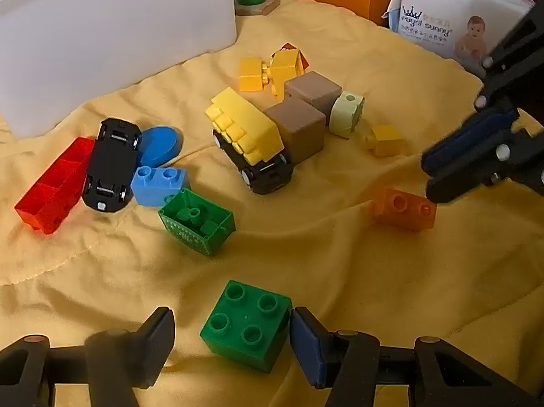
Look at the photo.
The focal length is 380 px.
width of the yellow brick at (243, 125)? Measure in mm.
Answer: 25
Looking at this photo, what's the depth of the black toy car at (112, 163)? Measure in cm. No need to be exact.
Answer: 22
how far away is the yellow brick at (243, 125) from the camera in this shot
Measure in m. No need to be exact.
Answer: 0.20
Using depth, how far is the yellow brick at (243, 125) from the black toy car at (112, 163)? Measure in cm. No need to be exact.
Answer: 8
